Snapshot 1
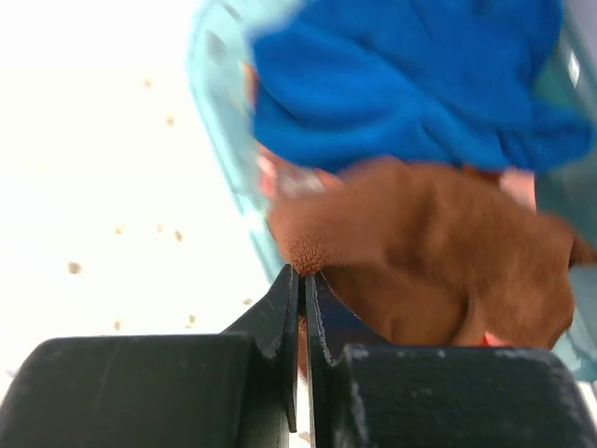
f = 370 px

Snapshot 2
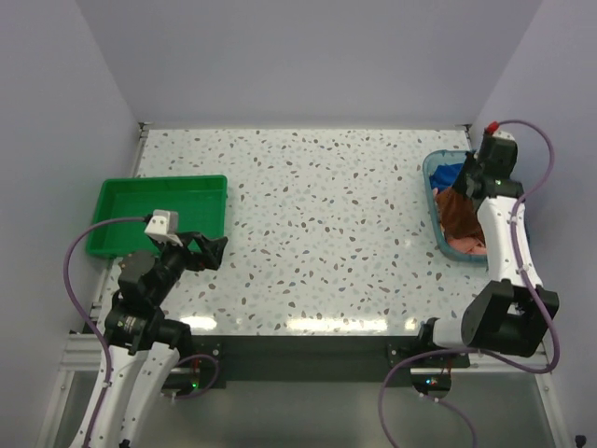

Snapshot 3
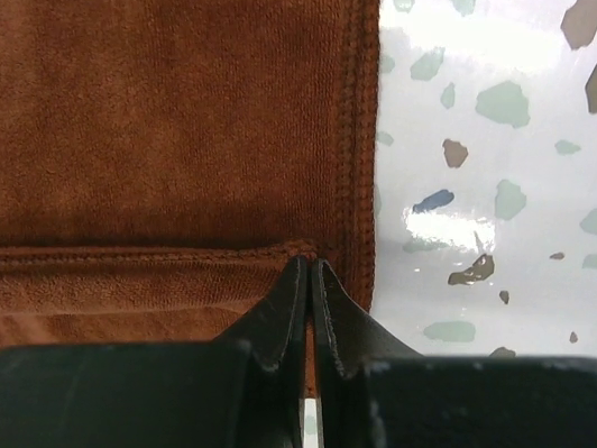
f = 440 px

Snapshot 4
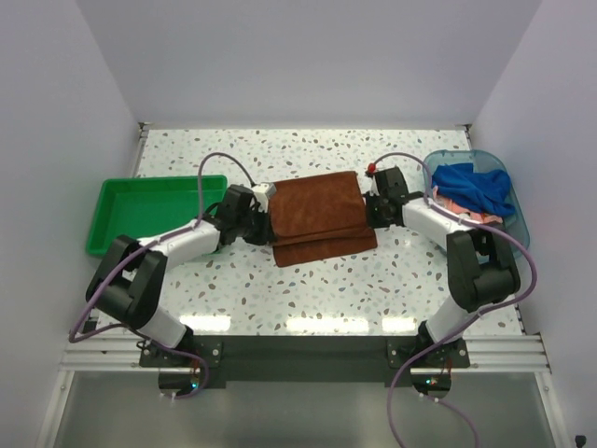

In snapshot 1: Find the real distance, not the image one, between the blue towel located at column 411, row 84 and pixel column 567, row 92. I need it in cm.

10.8 cm

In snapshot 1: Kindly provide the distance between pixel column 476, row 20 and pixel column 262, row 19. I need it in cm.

18.8 cm

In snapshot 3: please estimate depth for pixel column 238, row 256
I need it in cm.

16.9 cm

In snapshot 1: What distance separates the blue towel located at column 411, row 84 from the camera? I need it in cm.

25.3 cm

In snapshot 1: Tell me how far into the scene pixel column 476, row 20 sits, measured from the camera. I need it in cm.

26.5 cm

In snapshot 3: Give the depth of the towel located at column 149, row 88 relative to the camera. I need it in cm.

16.3 cm

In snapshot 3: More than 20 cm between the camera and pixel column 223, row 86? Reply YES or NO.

NO

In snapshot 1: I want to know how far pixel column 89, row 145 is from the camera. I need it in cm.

35.9 cm

